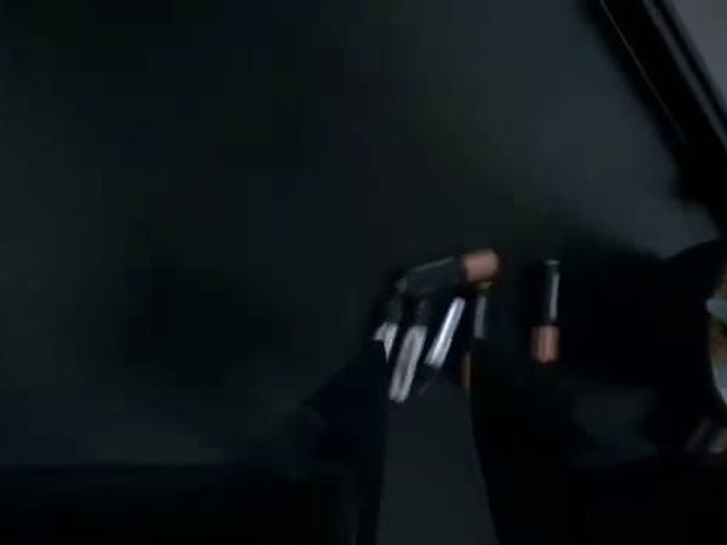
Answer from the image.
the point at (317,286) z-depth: 22 centimetres
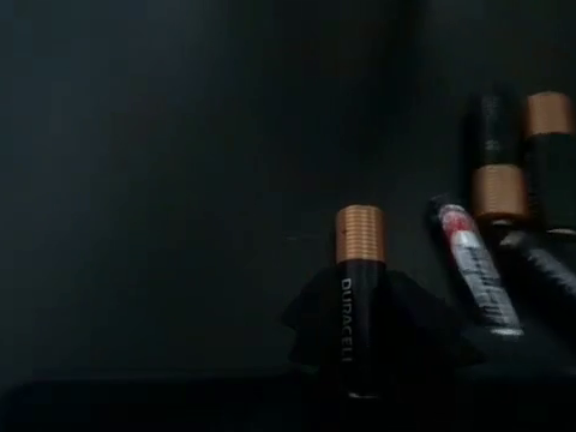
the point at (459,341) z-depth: 6 centimetres
